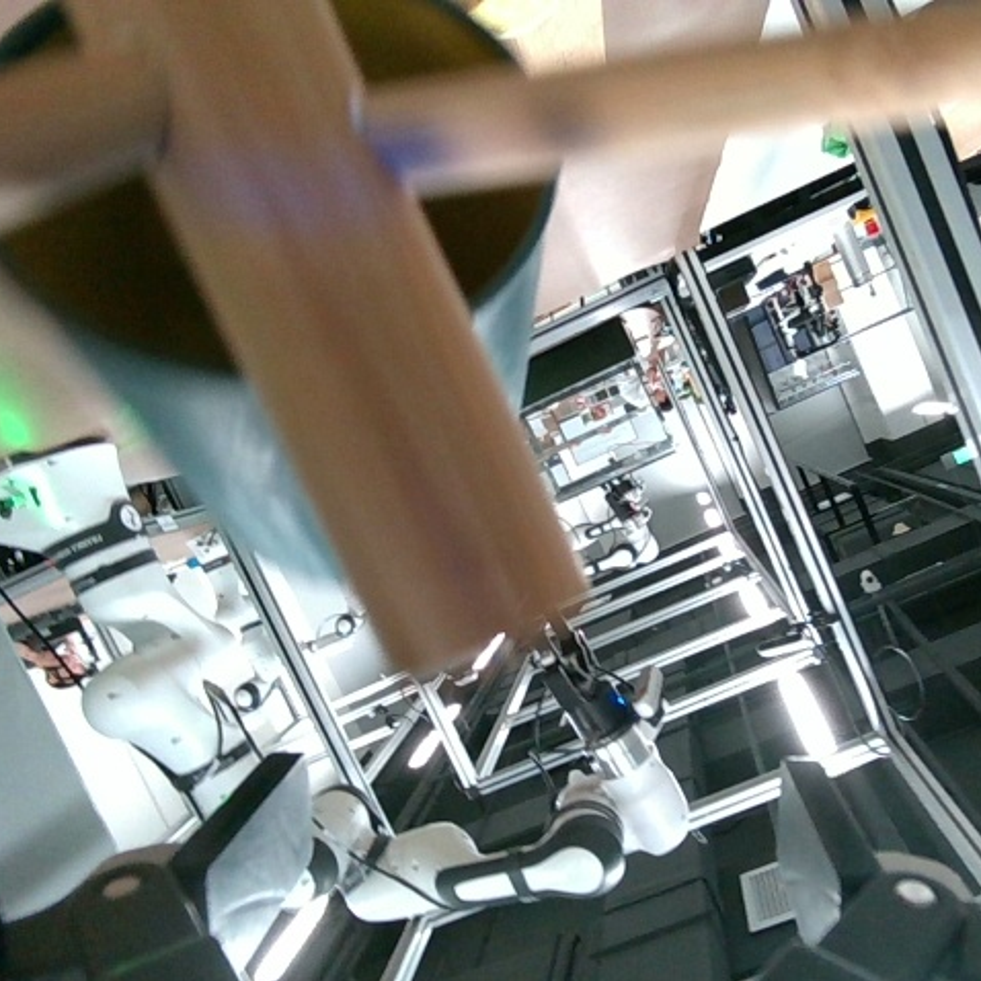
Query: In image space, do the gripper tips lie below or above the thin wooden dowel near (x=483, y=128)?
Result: Below.
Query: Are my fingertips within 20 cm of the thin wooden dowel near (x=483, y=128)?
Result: Yes.
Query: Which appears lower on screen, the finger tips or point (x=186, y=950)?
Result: Point (x=186, y=950).
